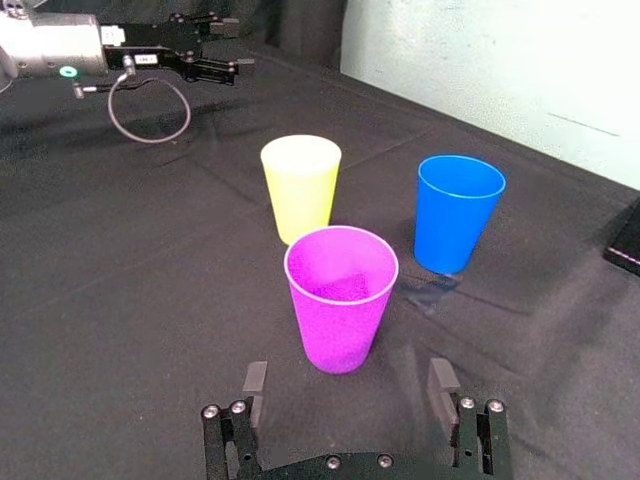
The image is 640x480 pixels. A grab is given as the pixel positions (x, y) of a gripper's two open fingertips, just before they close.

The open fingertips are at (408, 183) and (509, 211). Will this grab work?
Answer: Yes

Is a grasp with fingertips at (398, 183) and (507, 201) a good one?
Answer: Yes

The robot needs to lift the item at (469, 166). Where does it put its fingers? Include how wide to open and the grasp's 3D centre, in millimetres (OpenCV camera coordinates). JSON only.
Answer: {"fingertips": [[400, 193], [507, 219]], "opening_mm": 84, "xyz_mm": [102, -32, 311]}

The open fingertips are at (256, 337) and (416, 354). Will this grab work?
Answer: No

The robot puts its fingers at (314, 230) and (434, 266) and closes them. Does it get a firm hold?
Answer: No

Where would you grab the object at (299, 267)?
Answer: [[268, 290], [410, 300]]

